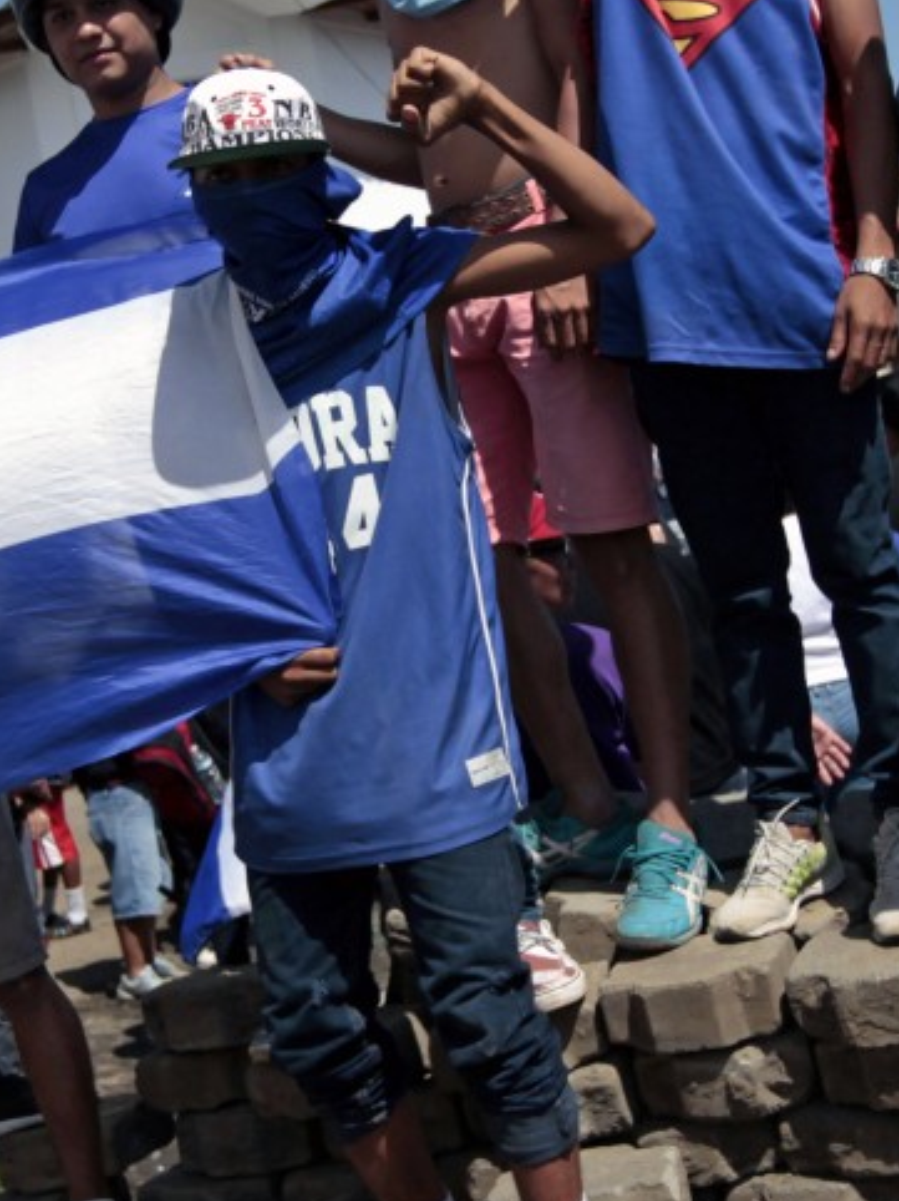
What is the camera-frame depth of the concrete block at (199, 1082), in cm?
441.4
